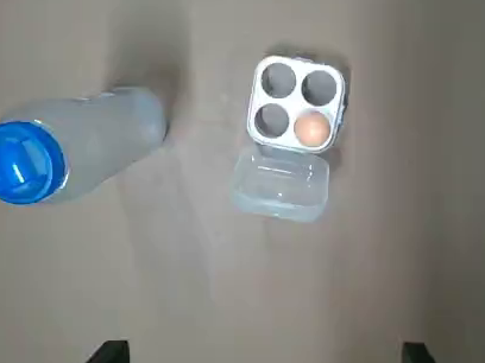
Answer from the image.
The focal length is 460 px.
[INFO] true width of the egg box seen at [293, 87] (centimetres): 11.0
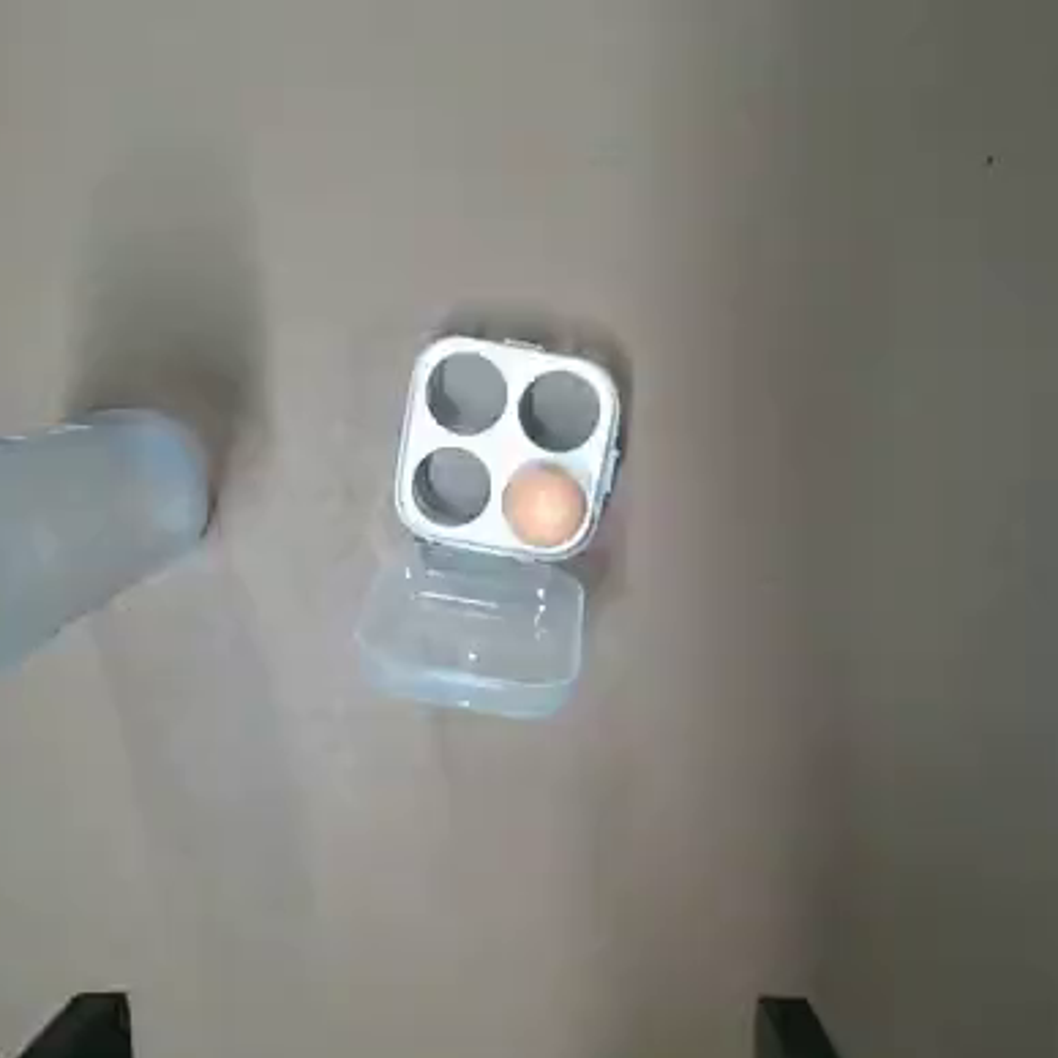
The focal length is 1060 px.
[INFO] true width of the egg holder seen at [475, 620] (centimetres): 9.9
